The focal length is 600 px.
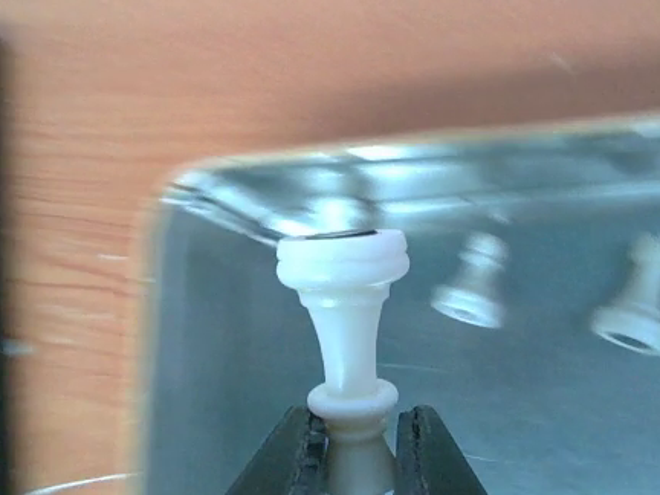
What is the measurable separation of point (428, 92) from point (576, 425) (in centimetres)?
10.7

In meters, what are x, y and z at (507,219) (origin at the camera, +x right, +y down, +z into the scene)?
(0.051, -0.008, 0.170)

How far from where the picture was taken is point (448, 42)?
189mm

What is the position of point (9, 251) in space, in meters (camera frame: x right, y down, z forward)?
(-0.119, 0.001, 0.226)

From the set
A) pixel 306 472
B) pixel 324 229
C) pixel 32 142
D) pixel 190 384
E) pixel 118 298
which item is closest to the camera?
pixel 306 472

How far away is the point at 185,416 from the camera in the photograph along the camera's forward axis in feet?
0.496

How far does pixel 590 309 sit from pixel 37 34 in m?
0.231

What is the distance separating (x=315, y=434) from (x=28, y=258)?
0.180m

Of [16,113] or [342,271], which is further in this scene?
[16,113]

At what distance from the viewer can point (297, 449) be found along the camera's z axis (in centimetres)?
7.5

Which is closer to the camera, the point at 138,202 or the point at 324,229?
the point at 324,229

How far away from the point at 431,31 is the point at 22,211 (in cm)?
16.3

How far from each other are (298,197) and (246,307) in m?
0.041

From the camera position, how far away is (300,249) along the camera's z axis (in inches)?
3.22

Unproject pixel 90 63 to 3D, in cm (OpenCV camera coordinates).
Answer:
(-9.2, -7.1, 23.2)

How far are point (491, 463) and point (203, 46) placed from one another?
16.8cm

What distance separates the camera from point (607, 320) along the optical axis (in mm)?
157

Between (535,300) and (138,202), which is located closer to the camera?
(535,300)

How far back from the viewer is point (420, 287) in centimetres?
17.5

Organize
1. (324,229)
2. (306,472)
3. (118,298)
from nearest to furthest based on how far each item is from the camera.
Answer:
(306,472) → (324,229) → (118,298)

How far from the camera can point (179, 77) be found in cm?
21.8

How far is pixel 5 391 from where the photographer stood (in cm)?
21.2

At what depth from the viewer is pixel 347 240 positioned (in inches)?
3.16
